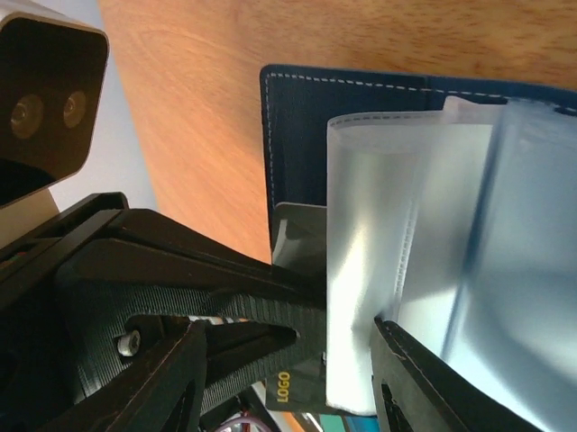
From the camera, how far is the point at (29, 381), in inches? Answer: Around 3.2 in.
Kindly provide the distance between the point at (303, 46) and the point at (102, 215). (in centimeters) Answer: Roughly 9.1 cm in a straight line.
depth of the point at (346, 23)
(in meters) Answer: 0.104 m or so.
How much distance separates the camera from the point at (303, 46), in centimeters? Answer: Somewhere near 12.4 cm.
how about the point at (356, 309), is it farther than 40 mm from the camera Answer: yep
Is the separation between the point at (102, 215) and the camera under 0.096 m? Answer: nope
